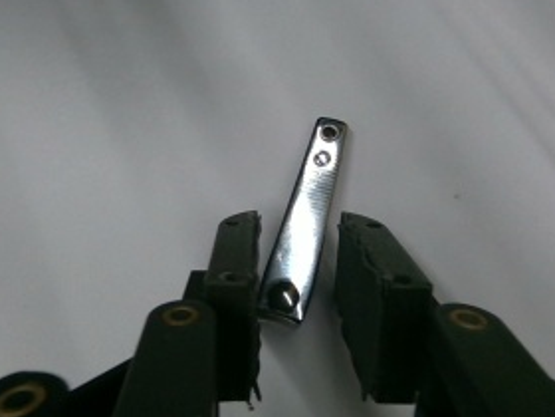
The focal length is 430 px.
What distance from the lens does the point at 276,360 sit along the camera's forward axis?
0.11 meters

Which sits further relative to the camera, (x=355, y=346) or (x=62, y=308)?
(x=62, y=308)

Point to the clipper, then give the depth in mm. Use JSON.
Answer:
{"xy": [308, 219], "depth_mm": 111}

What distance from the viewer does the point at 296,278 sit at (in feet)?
0.33

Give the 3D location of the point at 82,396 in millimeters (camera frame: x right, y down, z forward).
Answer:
(-28, 27, 59)

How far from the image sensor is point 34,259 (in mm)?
122

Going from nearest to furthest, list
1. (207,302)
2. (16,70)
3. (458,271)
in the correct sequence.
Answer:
1. (207,302)
2. (458,271)
3. (16,70)

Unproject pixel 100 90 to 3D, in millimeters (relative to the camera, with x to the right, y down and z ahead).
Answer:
(-57, -38, 135)

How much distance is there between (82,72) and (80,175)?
36mm

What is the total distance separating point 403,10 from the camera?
0.438 feet

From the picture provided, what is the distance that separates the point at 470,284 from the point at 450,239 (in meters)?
0.01

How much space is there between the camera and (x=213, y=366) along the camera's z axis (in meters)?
0.06

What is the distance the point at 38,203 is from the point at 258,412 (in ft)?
0.29

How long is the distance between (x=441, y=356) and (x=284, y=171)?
0.233 ft

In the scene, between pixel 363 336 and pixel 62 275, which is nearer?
pixel 363 336

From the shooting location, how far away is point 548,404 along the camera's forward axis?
0.05 m

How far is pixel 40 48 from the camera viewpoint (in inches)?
5.55

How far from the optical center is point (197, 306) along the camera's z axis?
70 millimetres
